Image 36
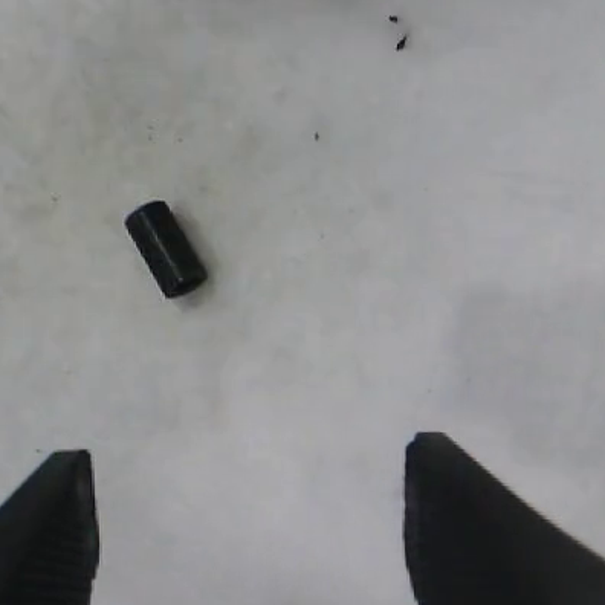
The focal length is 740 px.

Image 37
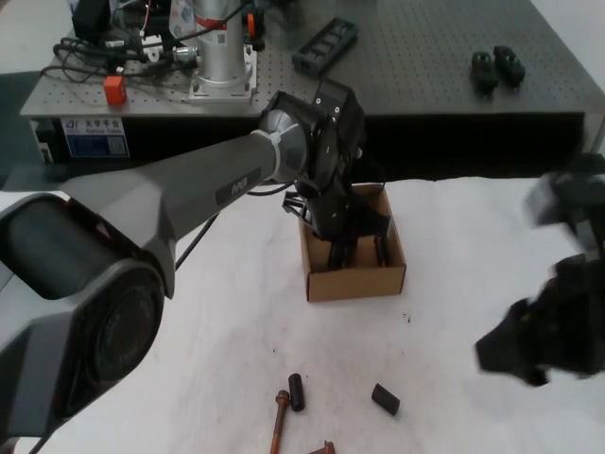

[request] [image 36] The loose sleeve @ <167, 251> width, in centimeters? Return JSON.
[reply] {"result_cm": 1.6}
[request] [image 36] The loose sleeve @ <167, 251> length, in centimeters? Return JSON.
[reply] {"result_cm": 3.5}
